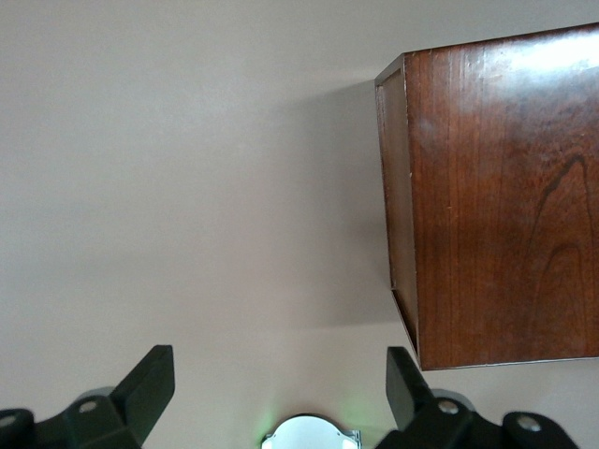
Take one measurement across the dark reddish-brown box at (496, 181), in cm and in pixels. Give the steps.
Real size ≈ 33.9 cm
Edges: (486, 41), (510, 361)
Apparent size = √((510 - 486)² + (361 - 41)²) = 321 px
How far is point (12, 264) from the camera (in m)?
0.661
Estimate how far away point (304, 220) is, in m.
0.600
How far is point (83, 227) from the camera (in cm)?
63.2
